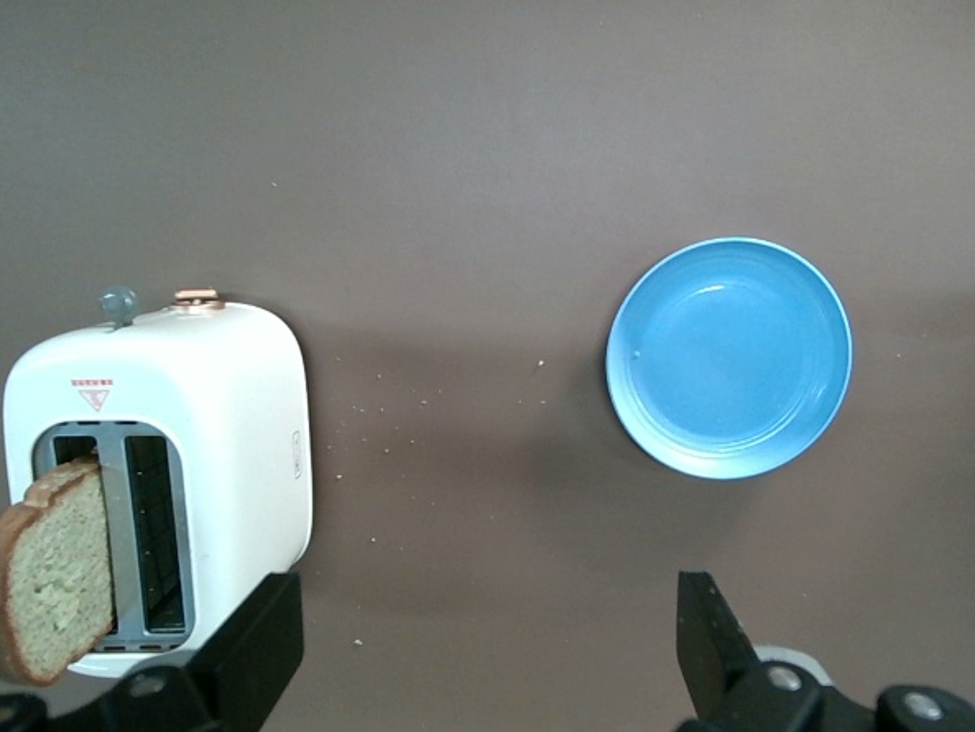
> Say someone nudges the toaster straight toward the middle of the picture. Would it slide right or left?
Right
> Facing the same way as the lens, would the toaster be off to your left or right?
Left
